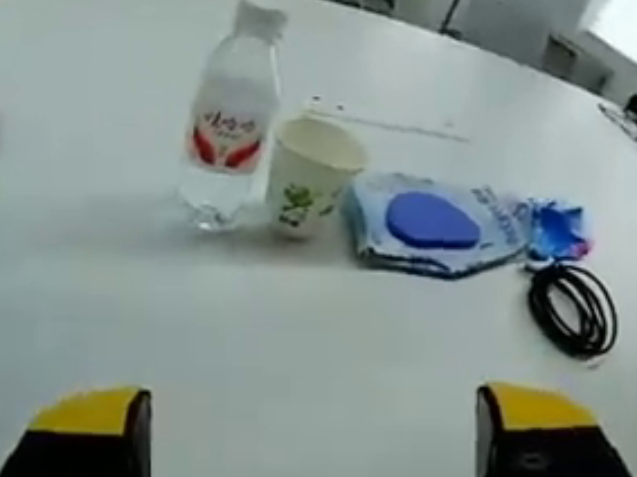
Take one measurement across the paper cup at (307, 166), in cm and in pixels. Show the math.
Actual size ≈ 9.1 cm
Endpoints: (270, 221), (335, 127)
Size in pixels = √((335 − 270)² + (221 − 127)²) = 114 px
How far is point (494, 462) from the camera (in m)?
0.076
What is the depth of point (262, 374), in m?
0.275
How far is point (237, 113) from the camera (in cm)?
29.7
